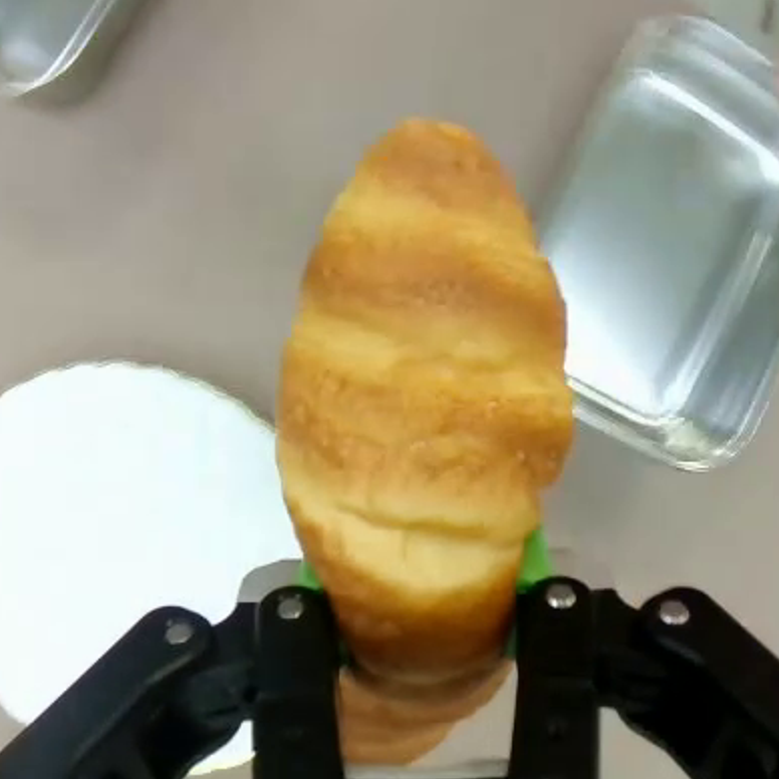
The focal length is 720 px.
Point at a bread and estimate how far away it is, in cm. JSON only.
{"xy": [424, 396], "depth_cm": 10.3}
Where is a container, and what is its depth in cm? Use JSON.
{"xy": [693, 215], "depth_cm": 34.2}
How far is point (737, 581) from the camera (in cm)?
34.9
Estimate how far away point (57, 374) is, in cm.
31.9
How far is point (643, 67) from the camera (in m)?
0.291
